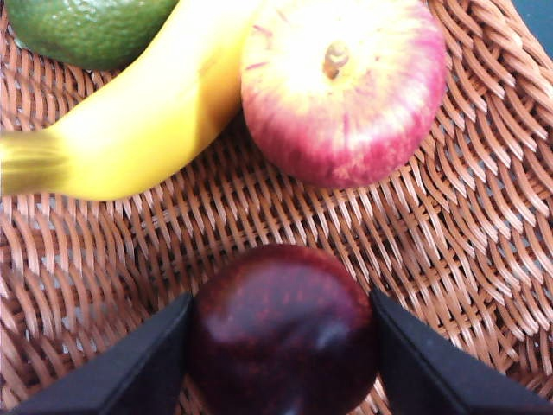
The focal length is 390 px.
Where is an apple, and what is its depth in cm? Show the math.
Pixel: (345, 86)
Opposite edges: (241, 94), (444, 94)
Apparent span = 444 - 241 = 203 px
Real span ~ 6.4 cm
Distance from the camera = focal length * real span / apparent span = 390 * 6.4 / 203 = 12.3 cm
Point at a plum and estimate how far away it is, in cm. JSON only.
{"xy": [284, 328], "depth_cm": 9.9}
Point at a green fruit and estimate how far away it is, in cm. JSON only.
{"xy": [87, 29], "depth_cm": 15.7}
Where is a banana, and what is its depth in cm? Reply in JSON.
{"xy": [130, 130], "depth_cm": 13.0}
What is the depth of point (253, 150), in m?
0.183
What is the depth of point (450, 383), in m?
0.073
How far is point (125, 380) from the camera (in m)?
0.078
